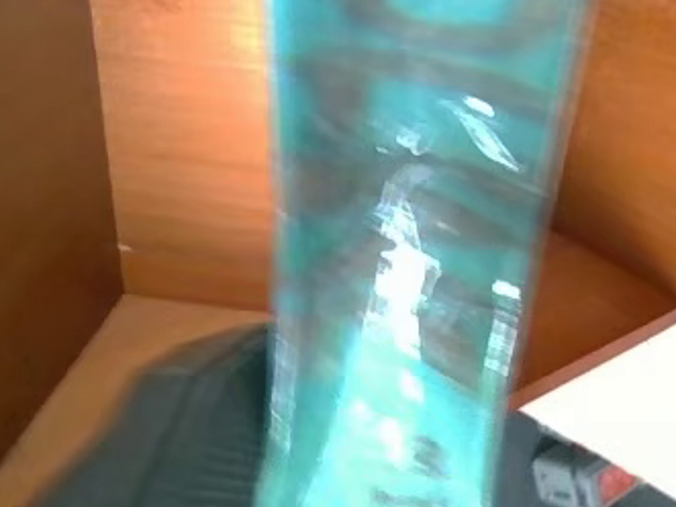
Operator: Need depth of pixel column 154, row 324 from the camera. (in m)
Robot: about 0.305 m
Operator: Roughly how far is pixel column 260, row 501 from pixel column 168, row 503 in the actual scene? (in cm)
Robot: about 3.2 cm
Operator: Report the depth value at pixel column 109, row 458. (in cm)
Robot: about 7.1 cm
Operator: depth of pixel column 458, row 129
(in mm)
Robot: about 85 mm
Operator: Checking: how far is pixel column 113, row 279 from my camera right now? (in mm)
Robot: about 307 mm
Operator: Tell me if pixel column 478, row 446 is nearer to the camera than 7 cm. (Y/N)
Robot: N
